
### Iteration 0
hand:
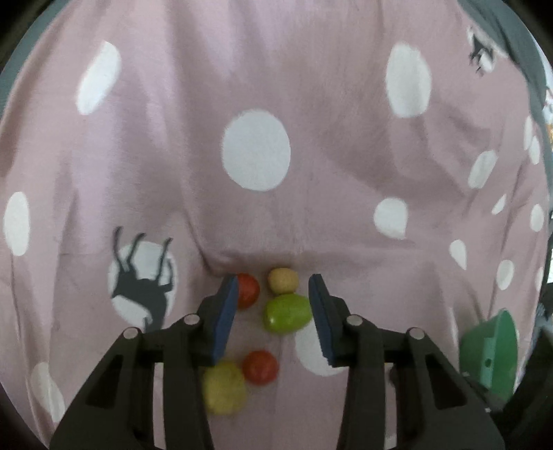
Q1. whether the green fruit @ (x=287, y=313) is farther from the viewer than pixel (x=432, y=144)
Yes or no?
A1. No

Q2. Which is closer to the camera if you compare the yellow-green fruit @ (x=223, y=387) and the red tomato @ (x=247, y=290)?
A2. The yellow-green fruit


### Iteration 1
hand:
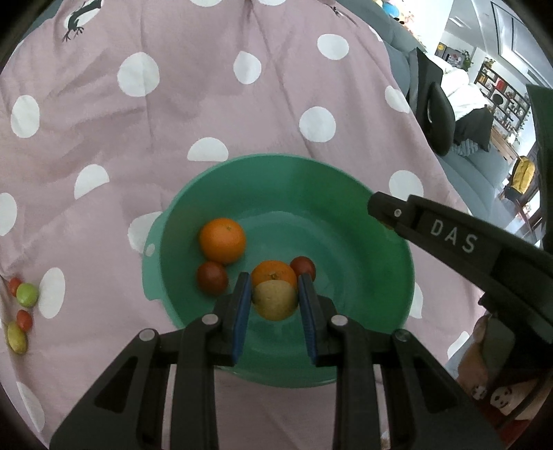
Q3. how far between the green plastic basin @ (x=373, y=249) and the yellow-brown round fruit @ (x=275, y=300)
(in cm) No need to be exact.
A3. 14 centimetres


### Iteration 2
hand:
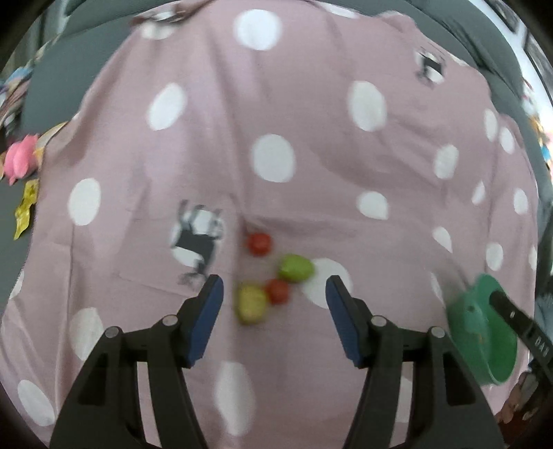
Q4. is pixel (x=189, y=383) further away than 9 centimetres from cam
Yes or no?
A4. Yes


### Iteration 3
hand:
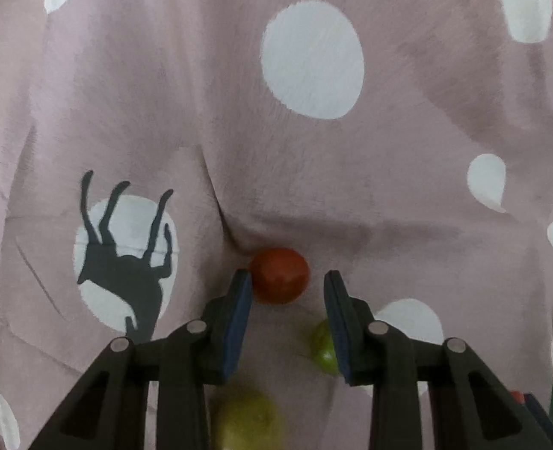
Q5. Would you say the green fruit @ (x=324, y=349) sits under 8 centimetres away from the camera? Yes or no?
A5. No


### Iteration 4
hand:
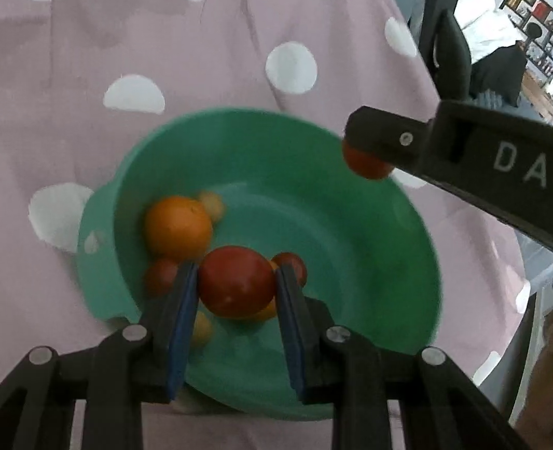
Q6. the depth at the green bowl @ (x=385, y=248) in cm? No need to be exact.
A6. 24 centimetres

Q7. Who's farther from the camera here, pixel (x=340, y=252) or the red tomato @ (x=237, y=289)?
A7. Pixel (x=340, y=252)

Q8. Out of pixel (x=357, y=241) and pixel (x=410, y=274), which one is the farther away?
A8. Pixel (x=357, y=241)

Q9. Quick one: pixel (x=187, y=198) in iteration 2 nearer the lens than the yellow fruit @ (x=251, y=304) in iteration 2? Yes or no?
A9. No

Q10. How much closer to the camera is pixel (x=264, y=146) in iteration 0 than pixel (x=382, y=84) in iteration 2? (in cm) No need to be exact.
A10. 5 centimetres

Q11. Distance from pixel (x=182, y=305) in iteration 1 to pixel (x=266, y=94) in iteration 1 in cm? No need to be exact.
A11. 36 centimetres

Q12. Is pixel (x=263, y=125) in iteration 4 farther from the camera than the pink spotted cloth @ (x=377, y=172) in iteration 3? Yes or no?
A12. Yes

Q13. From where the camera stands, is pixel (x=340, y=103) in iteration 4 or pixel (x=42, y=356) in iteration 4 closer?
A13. Pixel (x=42, y=356) in iteration 4

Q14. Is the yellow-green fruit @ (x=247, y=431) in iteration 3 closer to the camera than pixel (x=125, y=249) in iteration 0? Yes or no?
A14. Yes

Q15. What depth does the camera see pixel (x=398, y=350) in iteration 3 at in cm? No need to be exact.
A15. 6 centimetres

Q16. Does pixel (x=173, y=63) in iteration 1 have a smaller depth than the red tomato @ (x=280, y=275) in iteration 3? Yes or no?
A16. No

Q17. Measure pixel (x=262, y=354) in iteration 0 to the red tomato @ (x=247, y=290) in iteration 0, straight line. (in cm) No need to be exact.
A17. 5 centimetres

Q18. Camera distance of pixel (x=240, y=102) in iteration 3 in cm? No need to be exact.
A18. 10 centimetres

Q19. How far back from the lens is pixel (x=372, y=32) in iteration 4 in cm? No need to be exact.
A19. 37 centimetres

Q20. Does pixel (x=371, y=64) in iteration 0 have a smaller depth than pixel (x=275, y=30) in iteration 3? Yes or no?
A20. No

